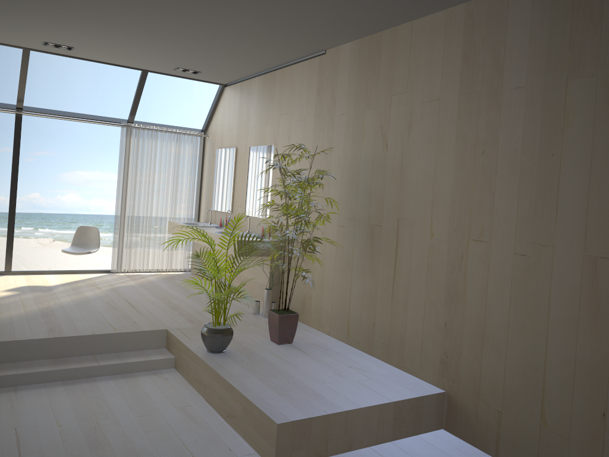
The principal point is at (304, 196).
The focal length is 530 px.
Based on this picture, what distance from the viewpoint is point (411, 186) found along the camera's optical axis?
4.11 m

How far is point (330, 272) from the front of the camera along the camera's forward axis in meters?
4.97

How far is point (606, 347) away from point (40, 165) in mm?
16470

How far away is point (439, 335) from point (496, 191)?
1.12 meters

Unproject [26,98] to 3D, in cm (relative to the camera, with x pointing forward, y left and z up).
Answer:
(1577, 833, 295)

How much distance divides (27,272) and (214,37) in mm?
4067

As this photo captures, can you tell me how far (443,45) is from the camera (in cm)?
391

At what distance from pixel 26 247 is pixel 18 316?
1256 centimetres

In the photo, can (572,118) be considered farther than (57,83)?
No

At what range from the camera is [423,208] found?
399 cm

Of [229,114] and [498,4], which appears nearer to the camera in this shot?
[498,4]

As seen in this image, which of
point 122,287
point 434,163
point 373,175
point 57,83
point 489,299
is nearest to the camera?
point 489,299

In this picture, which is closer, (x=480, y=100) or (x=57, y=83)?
(x=480, y=100)

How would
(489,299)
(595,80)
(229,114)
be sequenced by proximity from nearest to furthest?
(595,80)
(489,299)
(229,114)

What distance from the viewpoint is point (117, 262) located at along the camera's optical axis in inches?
289

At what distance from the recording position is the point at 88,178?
1662 cm

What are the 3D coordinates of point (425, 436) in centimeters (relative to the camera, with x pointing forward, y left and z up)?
(356, -82, -162)

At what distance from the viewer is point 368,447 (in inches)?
132

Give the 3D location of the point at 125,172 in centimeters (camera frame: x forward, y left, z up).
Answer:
(730, 248, 33)

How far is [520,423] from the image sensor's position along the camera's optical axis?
3.19 meters

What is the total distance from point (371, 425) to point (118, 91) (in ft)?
51.5

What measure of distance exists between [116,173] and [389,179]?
46.9 feet

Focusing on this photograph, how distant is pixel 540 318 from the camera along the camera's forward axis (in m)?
3.12
